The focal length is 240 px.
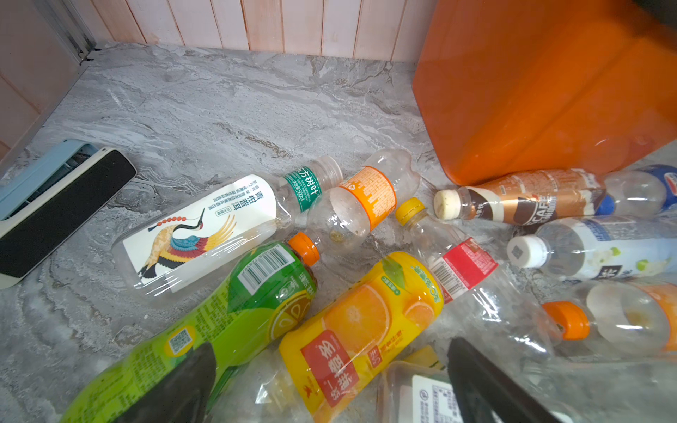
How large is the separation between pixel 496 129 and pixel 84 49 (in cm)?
65.8

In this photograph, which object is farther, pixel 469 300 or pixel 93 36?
pixel 93 36

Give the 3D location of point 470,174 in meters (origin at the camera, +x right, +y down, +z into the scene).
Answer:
(0.171, -0.050, 0.292)

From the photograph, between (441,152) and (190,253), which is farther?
(441,152)

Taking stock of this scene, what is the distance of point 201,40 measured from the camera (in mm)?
440

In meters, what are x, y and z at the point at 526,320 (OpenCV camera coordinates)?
(0.149, 0.073, 0.181)

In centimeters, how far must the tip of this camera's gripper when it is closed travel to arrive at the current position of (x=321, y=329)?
7.7

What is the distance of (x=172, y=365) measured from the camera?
144mm

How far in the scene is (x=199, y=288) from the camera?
22.9cm

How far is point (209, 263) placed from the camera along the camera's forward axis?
0.193 meters

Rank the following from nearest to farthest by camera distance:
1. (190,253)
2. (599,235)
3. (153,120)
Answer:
(190,253) → (599,235) → (153,120)

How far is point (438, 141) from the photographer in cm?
33.4

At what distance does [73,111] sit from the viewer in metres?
0.323

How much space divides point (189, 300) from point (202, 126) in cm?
22.3

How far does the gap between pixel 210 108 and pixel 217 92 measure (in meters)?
0.034

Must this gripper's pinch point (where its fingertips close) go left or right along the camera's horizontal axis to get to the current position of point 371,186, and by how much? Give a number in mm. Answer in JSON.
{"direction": "right", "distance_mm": 39}

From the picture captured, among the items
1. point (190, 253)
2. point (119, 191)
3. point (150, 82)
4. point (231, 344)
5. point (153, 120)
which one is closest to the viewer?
point (231, 344)

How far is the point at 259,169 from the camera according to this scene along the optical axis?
30.2 centimetres

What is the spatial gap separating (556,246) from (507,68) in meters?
0.166

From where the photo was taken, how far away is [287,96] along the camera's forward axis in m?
0.374

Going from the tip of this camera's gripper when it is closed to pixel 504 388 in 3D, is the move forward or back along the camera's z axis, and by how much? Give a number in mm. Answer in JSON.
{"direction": "back", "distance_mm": 27}

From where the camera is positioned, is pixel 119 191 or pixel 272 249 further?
pixel 119 191

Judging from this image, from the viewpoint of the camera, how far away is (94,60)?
0.379 meters

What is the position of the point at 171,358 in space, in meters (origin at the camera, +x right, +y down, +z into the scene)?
(-0.099, 0.081, 0.146)

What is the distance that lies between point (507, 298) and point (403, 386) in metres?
0.111

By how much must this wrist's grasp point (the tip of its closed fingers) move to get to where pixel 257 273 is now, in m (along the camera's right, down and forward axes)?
(-0.052, -0.014, 0.076)

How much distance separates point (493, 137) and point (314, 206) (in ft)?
0.648
